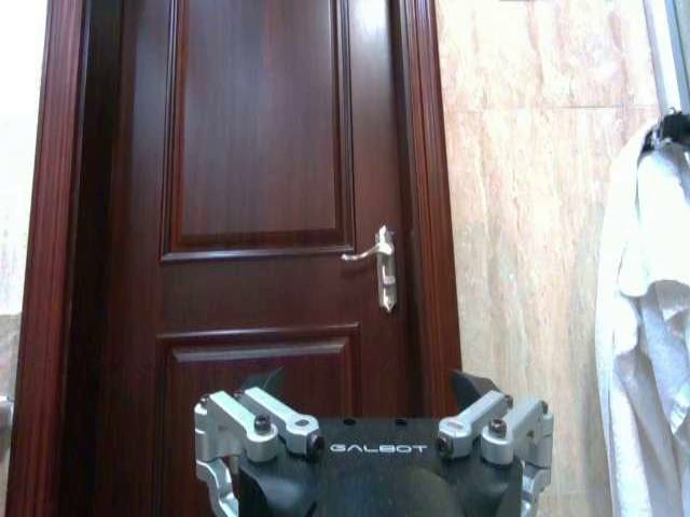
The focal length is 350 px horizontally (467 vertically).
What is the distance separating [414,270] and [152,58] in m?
0.75

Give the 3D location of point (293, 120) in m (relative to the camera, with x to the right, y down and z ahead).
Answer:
(-0.140, -0.254, 0.856)

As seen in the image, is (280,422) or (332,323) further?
(332,323)

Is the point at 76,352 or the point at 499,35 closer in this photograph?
the point at 76,352

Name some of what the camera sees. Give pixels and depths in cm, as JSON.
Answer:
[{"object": "door", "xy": [259, 214], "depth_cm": 81.9}, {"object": "hanging towel", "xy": [647, 323], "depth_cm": 54.8}]

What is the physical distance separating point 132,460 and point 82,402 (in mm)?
133

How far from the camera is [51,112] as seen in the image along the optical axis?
2.356ft

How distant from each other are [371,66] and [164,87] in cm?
51.1

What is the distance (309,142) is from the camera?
2.786ft

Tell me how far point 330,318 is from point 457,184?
35.2 centimetres

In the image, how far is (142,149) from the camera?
2.721 feet

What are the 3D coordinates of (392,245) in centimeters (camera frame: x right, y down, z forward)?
(9.6, -2.4, 81.1)

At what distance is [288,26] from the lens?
35.15 inches

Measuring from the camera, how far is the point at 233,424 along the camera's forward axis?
0.15 m

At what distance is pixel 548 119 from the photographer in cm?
77.4

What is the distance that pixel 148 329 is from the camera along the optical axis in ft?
2.53

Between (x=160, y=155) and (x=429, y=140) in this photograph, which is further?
(x=160, y=155)

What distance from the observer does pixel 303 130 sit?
85.3 centimetres
